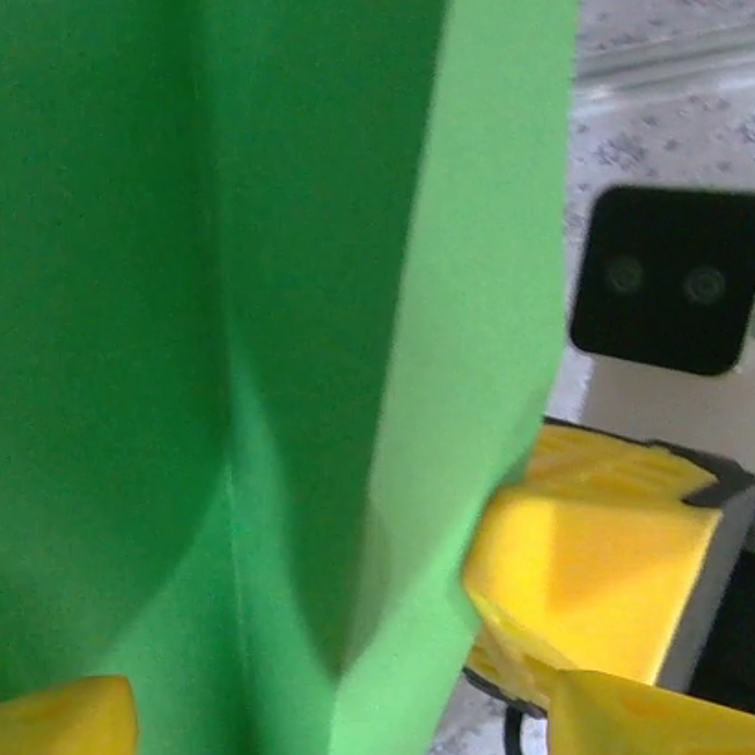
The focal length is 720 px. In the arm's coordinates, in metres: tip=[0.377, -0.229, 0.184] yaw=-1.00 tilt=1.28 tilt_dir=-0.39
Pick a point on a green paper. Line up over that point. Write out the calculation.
Green paper: pixel (2, 449)
Going straight down, the gripper lands at: (338, 713)
Offset right in the image ≈ -0.024 m
Offset up in the image ≈ 0.033 m
Image right, in the arm's axes = (cos(yaw), sin(yaw)) = (cos(-1.00), sin(-1.00)) = (0.540, -0.841)
Image up, in the arm's axes = (-sin(yaw), cos(yaw)) = (0.841, 0.540)
Move = offset right · image right + offset up · image up = -0.024 · (0.540, -0.841) + 0.033 · (0.841, 0.540) = (0.015, 0.038) m
New position = tip + move = (0.377, -0.229) + (0.015, 0.038) = (0.392, -0.191) m
Distance to move = √(0.015² + 0.038²) = 0.041 m
Lined up before moving (within 0.02 m)? 0.041 ≥ 0.02, so no
